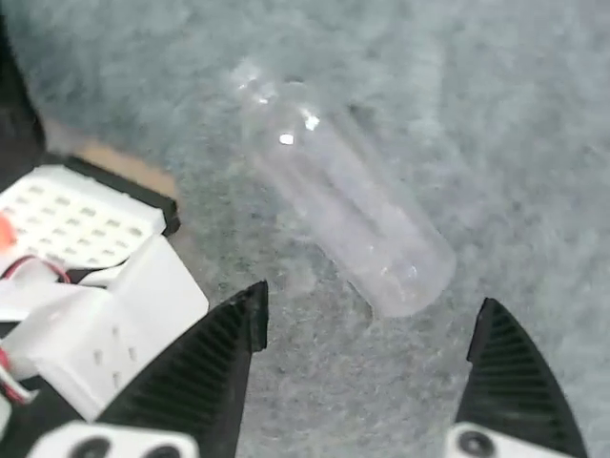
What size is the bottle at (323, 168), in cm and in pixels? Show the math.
Real size: about 14.5 cm
Endpoints: (238, 67), (433, 300)
Size in the image = sqrt((433 - 238)^2 + (300 - 67)^2) = 304 px
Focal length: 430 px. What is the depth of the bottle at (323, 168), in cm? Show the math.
Depth = focal length * real size / size in the image = 430 * 14.5 / 304 = 20.5 cm
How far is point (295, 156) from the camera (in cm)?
19.1
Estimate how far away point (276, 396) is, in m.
0.251
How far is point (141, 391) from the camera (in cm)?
8.7
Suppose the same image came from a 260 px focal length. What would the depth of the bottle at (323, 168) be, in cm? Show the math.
Depth = focal length * real size / size in the image = 260 * 14.5 / 304 = 12.4 cm
